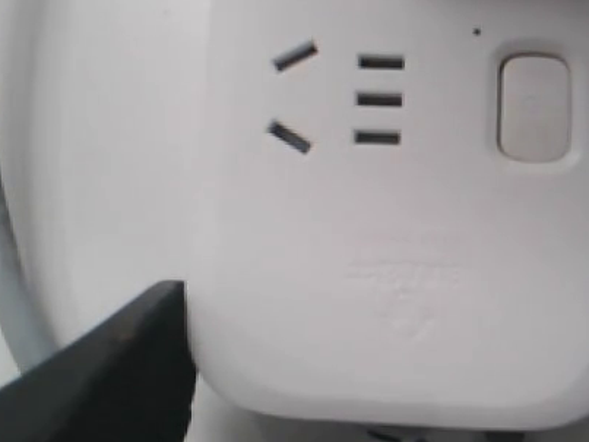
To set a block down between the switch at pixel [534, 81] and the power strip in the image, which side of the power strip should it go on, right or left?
right

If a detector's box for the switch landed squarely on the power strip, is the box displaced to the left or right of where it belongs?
left

